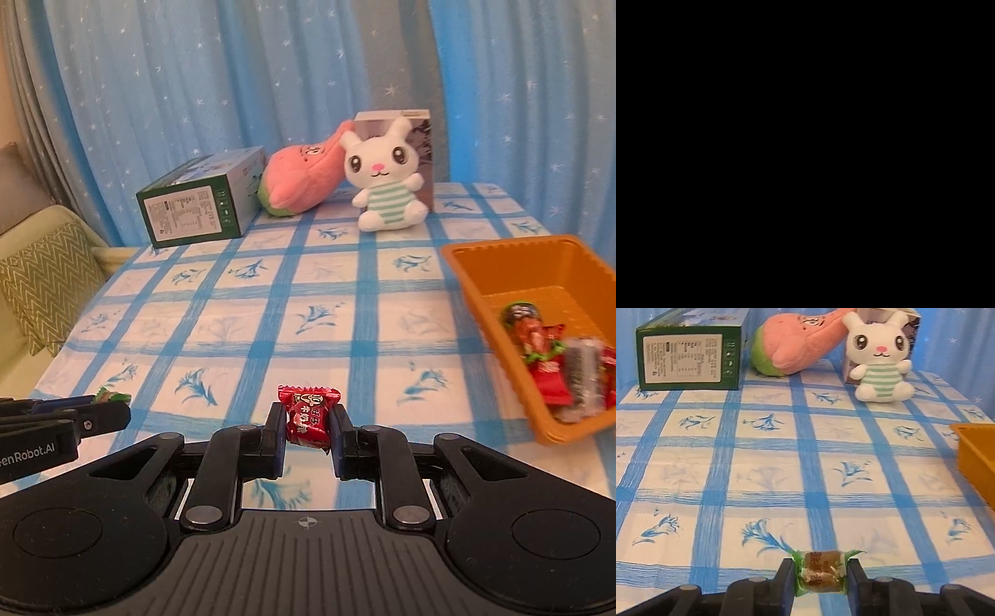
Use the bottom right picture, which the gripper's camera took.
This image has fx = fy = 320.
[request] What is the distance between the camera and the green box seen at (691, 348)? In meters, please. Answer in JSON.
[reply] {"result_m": 0.529}
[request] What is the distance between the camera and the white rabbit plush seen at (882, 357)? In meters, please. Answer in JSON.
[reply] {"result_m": 0.563}
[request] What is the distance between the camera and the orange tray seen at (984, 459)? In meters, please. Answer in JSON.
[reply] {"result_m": 0.385}
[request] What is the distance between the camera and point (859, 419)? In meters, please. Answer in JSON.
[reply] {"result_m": 0.547}
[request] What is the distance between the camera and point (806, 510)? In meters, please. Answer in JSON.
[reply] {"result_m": 0.363}
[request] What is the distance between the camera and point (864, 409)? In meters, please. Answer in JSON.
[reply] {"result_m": 0.583}
